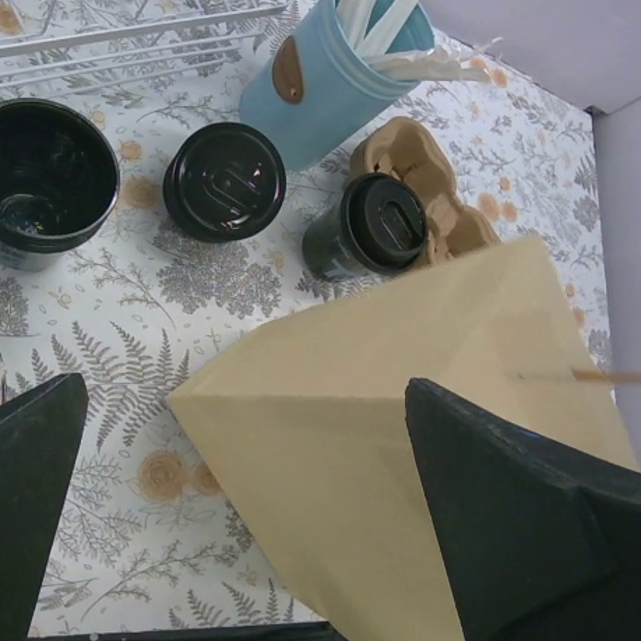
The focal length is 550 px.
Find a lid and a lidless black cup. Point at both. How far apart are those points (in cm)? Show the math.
Lid: pixel (226, 172), depth ≈ 43.2 cm
Lidless black cup: pixel (41, 172), depth ≈ 37.7 cm
Difference across the image ≈ 12.7 cm
Depth difference = 43.2 − 37.7 = 5.5 cm
Total distance = √(difference across the image² + depth difference²) = √(12.7² + 5.5²) = 13.8 cm
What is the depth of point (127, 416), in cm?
43.5
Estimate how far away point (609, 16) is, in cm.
70.9
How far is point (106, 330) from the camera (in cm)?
44.0
